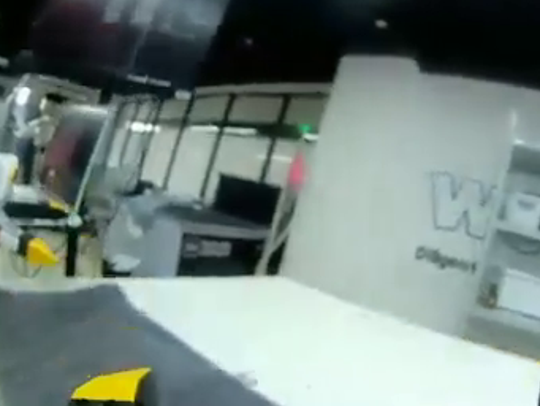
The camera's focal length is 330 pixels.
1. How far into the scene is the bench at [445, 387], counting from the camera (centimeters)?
Approximately 51.5 cm
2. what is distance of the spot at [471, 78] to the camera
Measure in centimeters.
Approximately 247.1 cm
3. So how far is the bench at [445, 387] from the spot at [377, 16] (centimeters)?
Approximately 276.0 cm
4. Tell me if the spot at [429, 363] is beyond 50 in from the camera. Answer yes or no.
No
